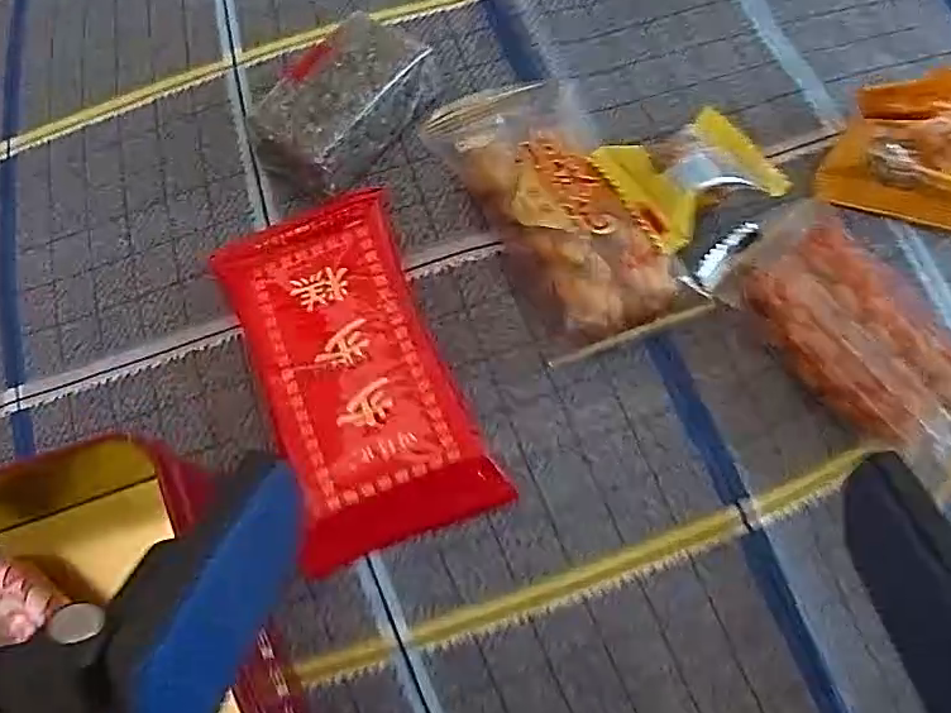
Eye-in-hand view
Operator: If someone dragged the red toffee tin at (165, 464) to the dark seed packet at (338, 111), would that drag bring the object closer to the camera or farther from it?
Robot: farther
Operator: Which way, left or right, should the yellow wrapper at (679, 178) be dragged across the image to reach the dark seed packet at (338, 111)?
Robot: left
Operator: Relative to the yellow wrapper at (679, 178), tell me if the red packet at (361, 374) is right or left in the image.
Robot: left
Operator: Given the location of the red toffee tin at (165, 464), what camera-frame translation (left/right, up/down, forward/back) would bring the orange pouch at (914, 151) to it? (in centimeters)
Robot: left: 21.7, down: 8.6, back: 9.2
Operator: Say whether the dark seed packet at (338, 111) appears up or down from the red packet at (361, 374) in the image.
Robot: up
Operator: Using the yellow wrapper at (679, 178) as the anchor, which vertical direction in the image is the red packet at (361, 374)? Answer up or down.
Robot: down
